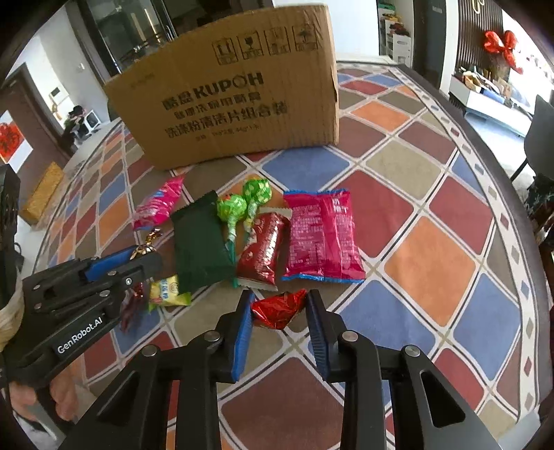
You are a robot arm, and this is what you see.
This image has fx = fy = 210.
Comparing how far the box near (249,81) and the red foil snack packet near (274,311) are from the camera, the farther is the box.
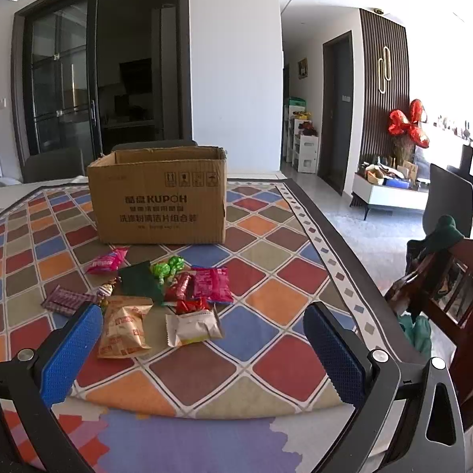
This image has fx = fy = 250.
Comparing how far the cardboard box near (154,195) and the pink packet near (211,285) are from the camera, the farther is the cardboard box.
